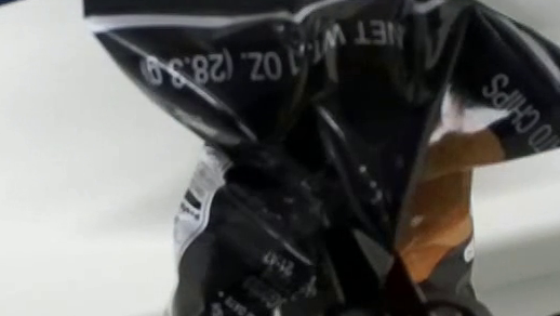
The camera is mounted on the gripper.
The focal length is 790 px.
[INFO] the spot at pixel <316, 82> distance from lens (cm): 15.4
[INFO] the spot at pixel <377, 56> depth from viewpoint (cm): 15.4
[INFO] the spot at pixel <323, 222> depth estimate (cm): 15.3
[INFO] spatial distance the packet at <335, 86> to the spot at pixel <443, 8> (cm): 2.6
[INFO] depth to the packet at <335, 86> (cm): 15.4
